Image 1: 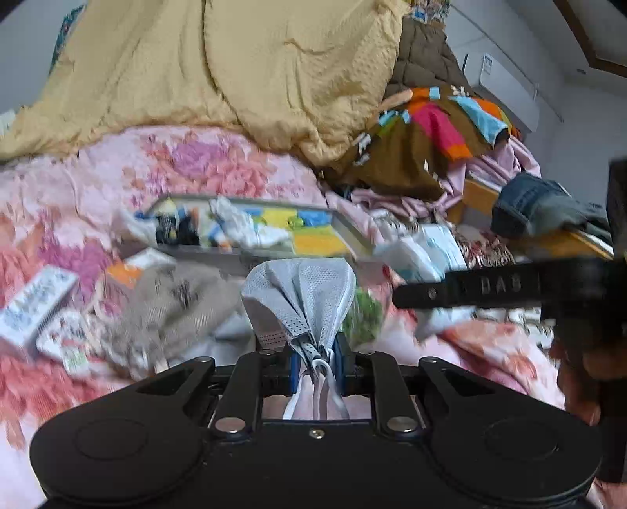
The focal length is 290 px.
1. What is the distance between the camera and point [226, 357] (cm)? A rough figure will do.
22 centimetres.
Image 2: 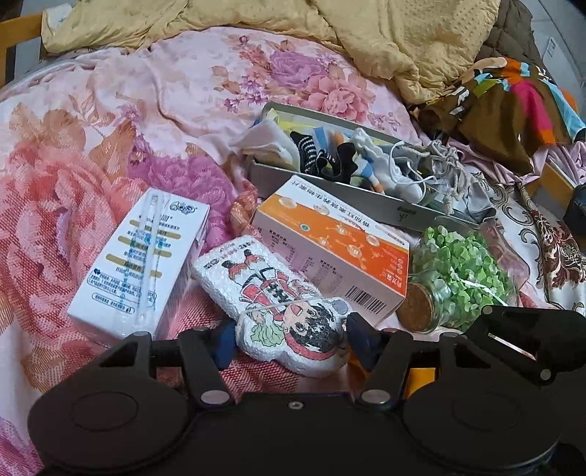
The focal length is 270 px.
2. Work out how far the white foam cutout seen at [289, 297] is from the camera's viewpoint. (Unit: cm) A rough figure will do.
14 centimetres.
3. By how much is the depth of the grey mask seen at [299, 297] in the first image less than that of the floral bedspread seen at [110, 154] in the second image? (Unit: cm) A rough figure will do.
4 centimetres.
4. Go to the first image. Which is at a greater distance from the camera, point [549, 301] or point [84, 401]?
Point [84, 401].
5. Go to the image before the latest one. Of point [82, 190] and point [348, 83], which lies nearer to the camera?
Point [82, 190].
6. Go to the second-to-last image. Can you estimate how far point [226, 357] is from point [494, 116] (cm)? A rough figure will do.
80 centimetres.
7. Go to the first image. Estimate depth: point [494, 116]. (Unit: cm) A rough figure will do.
58 centimetres.
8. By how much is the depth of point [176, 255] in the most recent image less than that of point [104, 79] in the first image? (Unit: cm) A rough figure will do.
41 centimetres.
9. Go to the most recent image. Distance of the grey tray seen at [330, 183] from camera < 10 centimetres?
No.
